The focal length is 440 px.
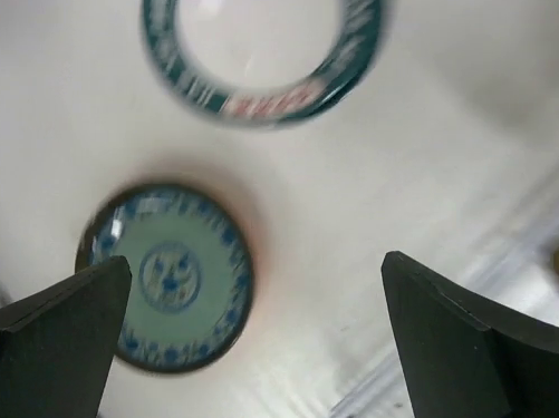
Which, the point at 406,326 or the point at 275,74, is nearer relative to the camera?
the point at 406,326

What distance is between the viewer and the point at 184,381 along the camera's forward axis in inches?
14.86

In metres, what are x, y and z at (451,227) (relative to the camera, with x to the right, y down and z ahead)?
(0.133, 0.015, 0.344)

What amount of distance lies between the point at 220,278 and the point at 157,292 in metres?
0.06

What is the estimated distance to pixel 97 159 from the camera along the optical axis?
1.292ft

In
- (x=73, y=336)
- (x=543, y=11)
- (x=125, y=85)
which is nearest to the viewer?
(x=73, y=336)

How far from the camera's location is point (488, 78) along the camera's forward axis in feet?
1.12

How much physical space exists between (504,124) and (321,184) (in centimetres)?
14.7

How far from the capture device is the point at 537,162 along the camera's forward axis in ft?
1.09

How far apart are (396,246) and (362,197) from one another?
4.7 cm

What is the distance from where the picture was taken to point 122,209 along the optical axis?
1.240ft

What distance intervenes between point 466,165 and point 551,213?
0.07 metres

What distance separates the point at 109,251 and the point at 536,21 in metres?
0.39

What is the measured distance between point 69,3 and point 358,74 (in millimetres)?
276

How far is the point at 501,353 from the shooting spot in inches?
2.92

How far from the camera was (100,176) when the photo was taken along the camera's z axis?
39.3cm

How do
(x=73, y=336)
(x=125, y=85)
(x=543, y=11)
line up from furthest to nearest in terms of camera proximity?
(x=125, y=85)
(x=543, y=11)
(x=73, y=336)

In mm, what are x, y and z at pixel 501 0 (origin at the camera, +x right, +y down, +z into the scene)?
(172, -161, 339)

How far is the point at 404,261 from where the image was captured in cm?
13.1

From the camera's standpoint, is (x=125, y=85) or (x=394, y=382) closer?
(x=394, y=382)

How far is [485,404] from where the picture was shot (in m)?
0.08

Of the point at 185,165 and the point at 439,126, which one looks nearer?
the point at 439,126

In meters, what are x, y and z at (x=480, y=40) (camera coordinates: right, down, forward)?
(0.156, -0.131, 0.341)
